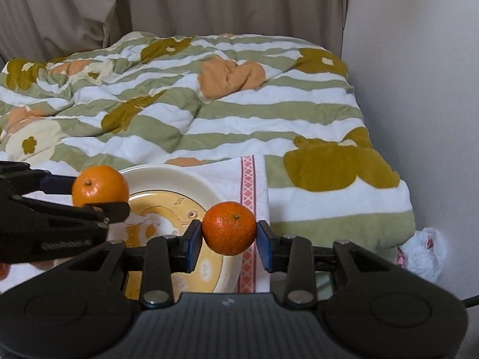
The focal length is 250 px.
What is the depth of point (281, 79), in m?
0.75
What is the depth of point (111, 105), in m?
0.73
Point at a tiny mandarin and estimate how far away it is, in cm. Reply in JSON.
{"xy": [228, 224], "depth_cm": 13.4}
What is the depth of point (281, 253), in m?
0.10
